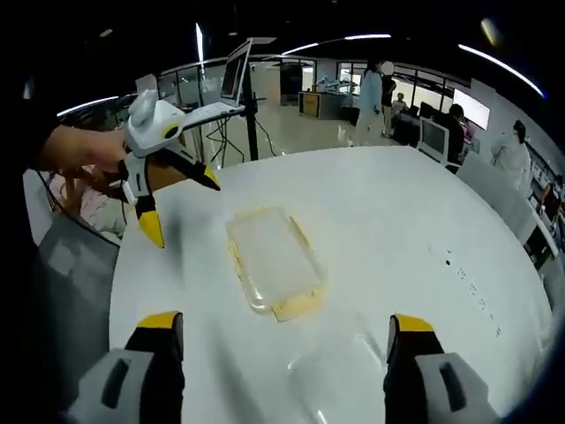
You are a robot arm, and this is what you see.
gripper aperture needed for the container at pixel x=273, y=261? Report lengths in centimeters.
11.6
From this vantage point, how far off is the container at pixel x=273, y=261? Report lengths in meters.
0.266
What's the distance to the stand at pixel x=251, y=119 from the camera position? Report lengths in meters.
0.677
